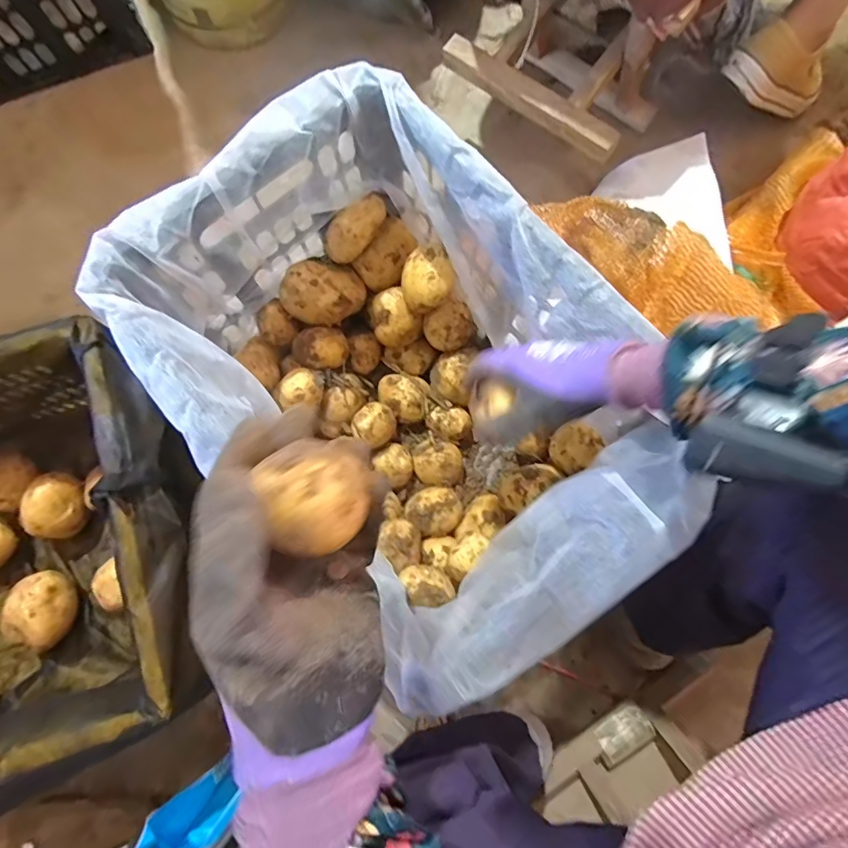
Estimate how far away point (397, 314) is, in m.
0.59
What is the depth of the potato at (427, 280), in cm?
57.3
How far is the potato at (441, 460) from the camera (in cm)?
63.9
